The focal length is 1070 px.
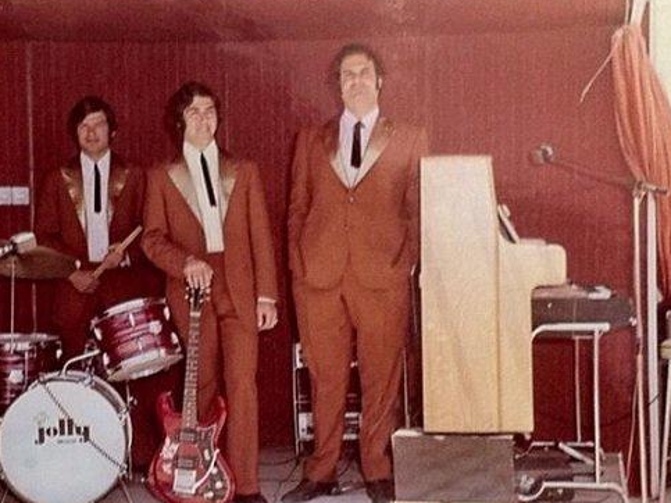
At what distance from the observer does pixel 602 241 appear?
5578mm

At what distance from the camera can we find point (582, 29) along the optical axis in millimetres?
5453

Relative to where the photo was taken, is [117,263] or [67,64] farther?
[67,64]

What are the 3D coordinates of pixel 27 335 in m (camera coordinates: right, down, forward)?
(-1.27, 0.35, 4.33)

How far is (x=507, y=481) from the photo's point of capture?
4163 mm

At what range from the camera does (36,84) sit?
220 inches

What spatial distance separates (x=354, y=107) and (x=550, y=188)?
157cm

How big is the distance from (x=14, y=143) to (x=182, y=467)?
228 cm

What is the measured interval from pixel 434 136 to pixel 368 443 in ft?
6.37

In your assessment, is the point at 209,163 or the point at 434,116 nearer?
the point at 209,163

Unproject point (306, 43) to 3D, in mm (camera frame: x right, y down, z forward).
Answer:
(-158, -1097, 5737)

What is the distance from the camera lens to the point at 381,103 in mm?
5726

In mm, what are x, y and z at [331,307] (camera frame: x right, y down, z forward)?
(-18, 234, 4448)

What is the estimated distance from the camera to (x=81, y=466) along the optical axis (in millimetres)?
4134

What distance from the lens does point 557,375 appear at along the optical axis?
5630 millimetres

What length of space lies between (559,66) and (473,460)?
2.29m

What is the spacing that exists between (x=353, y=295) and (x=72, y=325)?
1.40 metres

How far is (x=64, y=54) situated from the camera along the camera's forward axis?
562 centimetres

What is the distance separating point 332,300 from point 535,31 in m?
1.96

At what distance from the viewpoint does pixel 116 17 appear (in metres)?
5.12
